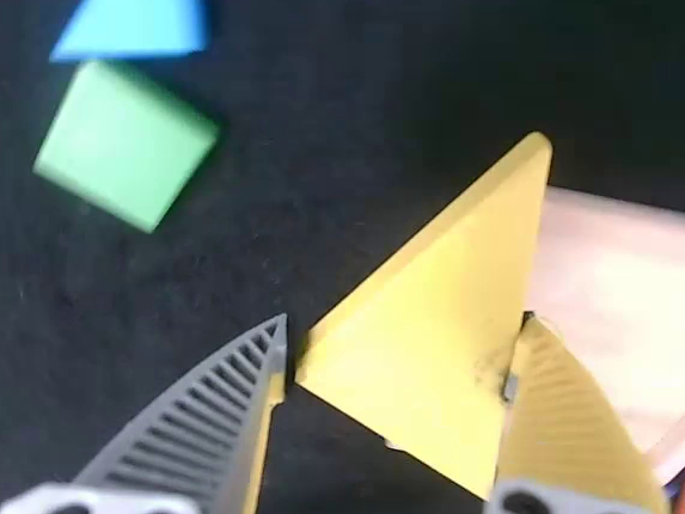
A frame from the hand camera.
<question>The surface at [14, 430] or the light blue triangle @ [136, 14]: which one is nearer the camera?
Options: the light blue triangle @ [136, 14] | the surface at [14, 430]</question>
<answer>the light blue triangle @ [136, 14]</answer>
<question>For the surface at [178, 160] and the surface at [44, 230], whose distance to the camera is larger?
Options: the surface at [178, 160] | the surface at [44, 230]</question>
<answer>the surface at [44, 230]</answer>
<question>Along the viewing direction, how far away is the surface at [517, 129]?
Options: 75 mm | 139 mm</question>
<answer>139 mm</answer>
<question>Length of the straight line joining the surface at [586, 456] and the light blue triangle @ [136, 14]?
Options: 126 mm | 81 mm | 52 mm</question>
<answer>126 mm</answer>
